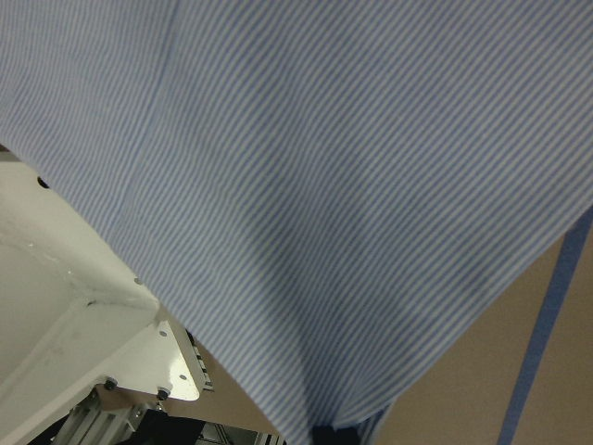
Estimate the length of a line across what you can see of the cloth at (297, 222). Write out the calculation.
True size ≈ 18.8 cm
Opposite edges: (90, 222), (573, 222)
Size in the image = 573 - 90 = 483 px
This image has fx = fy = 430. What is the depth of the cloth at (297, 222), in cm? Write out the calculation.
Depth = focal length * true size / size in the image = 430 * 18.8 / 483 = 16.7 cm
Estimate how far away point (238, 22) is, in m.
0.162
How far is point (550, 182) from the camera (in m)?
0.149
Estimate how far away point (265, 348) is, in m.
0.159
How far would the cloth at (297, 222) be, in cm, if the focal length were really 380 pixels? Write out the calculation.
Depth = focal length * true size / size in the image = 380 * 18.8 / 483 = 14.8 cm
